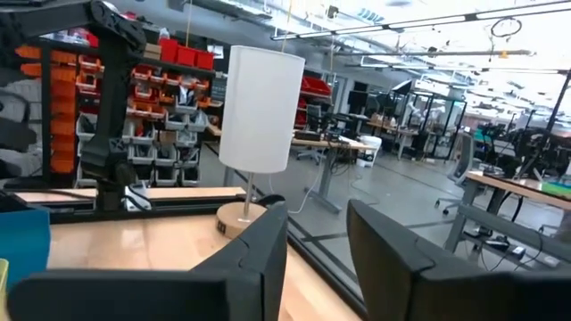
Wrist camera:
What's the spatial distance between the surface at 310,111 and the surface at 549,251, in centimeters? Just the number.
311.9
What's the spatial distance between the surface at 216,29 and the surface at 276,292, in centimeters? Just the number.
539.3
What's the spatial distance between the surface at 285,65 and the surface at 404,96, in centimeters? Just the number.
543.8
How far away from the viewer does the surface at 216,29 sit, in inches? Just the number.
190.4
